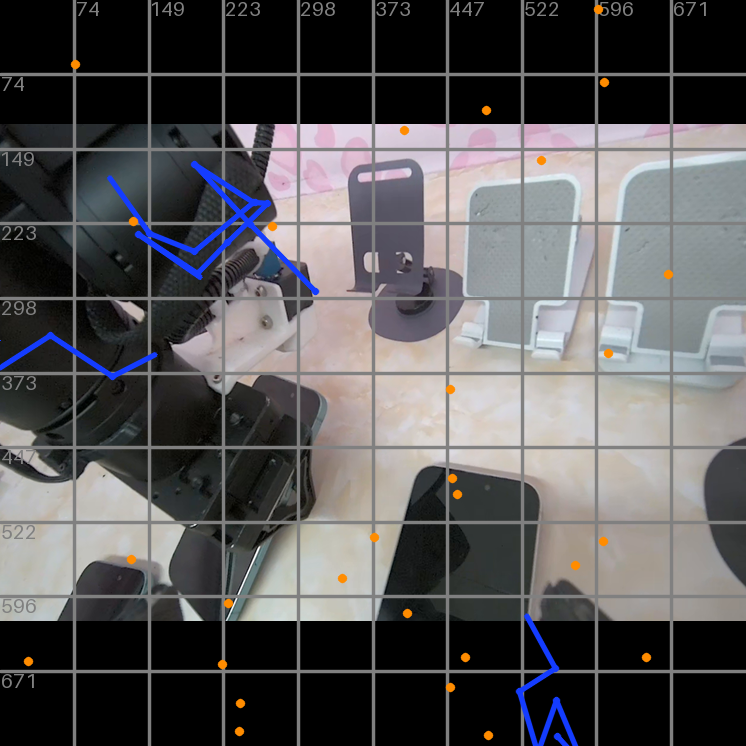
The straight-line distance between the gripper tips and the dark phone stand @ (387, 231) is 24.3 centimeters.
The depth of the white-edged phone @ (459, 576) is 20.4 centimeters.
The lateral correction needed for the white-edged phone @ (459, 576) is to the right.
